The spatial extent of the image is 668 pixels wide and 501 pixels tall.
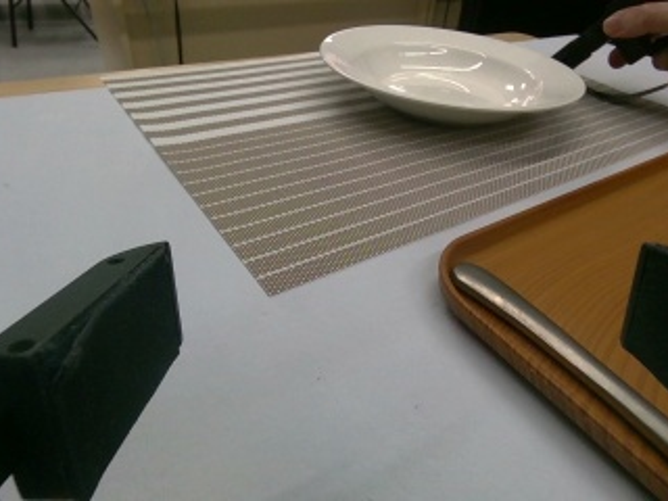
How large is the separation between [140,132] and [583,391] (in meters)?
0.291

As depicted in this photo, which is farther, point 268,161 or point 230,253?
point 268,161

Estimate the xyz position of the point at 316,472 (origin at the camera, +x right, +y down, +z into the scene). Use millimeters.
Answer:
(-5, 68, 137)

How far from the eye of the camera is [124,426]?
0.073 m

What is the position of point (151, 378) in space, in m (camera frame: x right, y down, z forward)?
(-0.032, 0.023, 0.081)

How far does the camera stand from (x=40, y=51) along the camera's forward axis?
8.125 ft

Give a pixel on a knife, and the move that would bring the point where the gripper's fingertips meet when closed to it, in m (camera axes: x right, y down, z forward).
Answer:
[591,370], offset (0.079, 0.042, 0.049)

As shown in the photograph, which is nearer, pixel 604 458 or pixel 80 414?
pixel 80 414

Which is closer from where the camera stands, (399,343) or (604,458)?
(604,458)

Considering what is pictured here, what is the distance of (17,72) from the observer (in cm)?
223.8

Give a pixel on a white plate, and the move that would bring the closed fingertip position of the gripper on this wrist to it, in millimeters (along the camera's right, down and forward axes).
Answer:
(454, 72), offset (100, -172, 314)

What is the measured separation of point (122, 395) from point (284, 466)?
3.20 inches

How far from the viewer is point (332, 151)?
30.1cm

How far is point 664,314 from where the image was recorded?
0.272ft

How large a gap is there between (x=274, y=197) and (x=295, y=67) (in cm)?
23.0

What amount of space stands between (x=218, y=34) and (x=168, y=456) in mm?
1562

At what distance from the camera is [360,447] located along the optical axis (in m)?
0.144

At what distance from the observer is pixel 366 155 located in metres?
0.299

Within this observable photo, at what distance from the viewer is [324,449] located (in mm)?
143
